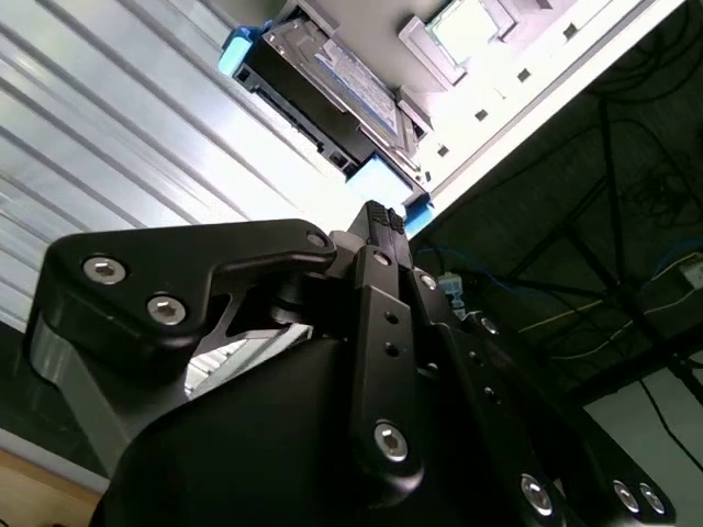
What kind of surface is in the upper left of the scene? It's a shiny silvery surface with long parallel ridges or grooves.
At what distance from the camera does the point near (335,82) appear, in metres? 0.205
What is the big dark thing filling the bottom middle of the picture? It's a black robot gripper with metal screws in it.
Does the spot at (550,275) or the spot at (241,358) sit farther from the camera? spot at (550,275)
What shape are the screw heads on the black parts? They are round, with a recess in the middle.
Is the spot at (352,103) more remote from the camera than the spot at (210,267)? yes
